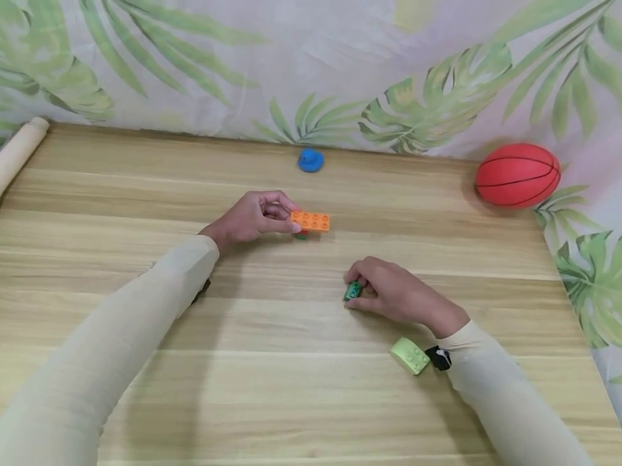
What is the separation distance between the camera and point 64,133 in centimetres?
59.1

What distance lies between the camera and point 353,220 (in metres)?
0.571

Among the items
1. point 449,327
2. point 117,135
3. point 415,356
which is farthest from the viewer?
point 117,135

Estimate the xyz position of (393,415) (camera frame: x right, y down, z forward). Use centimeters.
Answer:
(11.1, 27.2, 42.1)

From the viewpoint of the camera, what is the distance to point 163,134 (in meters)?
0.618

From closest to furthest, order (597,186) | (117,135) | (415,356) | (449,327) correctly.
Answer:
(449,327) < (415,356) < (597,186) < (117,135)

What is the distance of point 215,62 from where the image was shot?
451 mm

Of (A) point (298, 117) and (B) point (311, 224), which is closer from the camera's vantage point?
(B) point (311, 224)

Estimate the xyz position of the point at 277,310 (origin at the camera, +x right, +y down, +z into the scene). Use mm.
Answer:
(-49, 127, 464)

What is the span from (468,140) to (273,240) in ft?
1.491

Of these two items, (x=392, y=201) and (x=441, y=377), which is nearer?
(x=441, y=377)

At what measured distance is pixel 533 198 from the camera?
557 mm

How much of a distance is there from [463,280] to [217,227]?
1.363 feet

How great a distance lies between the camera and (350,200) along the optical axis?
1.941 ft

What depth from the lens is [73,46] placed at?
0.399m

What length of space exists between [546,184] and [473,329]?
34.5cm

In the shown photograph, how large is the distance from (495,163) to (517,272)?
0.225 meters

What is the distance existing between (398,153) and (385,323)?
1.315 ft

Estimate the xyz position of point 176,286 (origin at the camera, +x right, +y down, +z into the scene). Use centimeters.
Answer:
(-14.5, 6.4, 34.1)

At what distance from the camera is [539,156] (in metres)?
0.530

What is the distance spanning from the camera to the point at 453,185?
0.645m

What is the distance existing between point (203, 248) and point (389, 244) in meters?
0.317

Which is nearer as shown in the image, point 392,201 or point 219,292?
point 219,292
